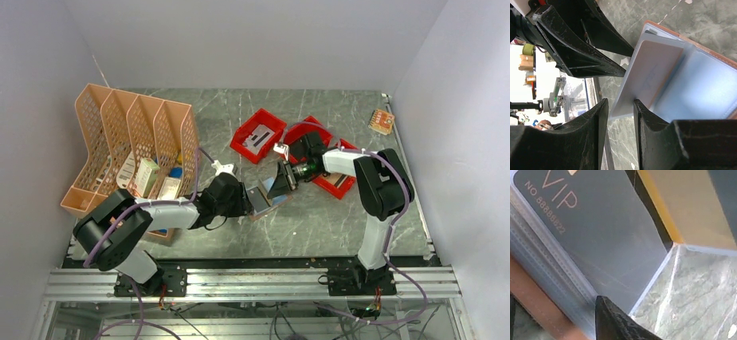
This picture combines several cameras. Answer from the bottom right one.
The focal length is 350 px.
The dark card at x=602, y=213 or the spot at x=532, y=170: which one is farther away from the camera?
dark card at x=602, y=213
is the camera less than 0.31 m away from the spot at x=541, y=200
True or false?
True
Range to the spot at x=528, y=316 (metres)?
0.154
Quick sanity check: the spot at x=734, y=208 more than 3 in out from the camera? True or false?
True
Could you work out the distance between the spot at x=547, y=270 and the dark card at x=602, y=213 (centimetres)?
3.5
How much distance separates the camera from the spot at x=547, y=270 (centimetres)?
13.3
